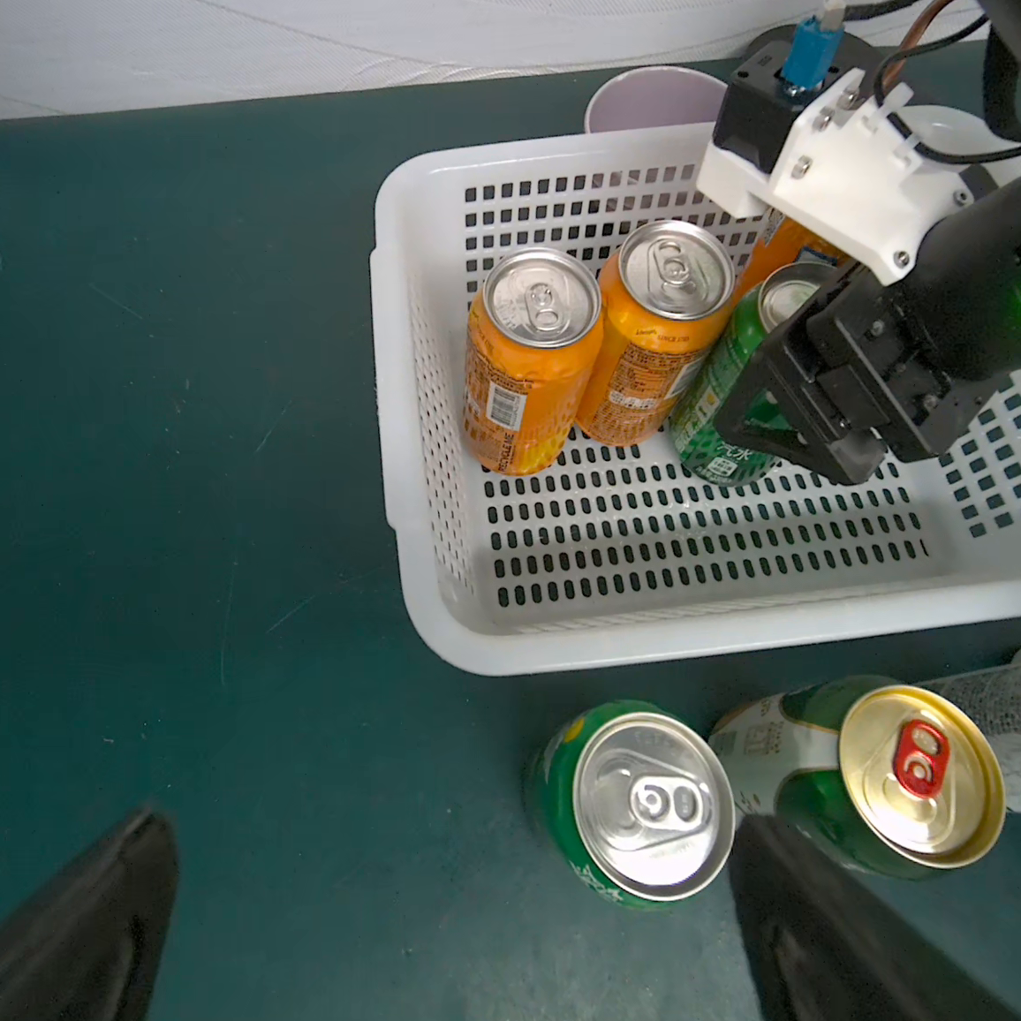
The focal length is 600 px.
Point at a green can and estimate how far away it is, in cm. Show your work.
Location: (631, 804)
Edges: (565, 858), (710, 749)
Apparent span = sqrt((710 - 565)^2 + (858 - 749)^2) = 181 px
Physical span: about 6.1 cm
Depth = focal length * physical span / apparent span = 600 * 6.1 / 181 = 20.2 cm
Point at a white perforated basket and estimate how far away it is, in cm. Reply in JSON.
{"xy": [601, 561], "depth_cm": 34.6}
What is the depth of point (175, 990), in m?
0.278
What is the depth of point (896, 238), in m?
0.201
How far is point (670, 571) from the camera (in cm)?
34.3
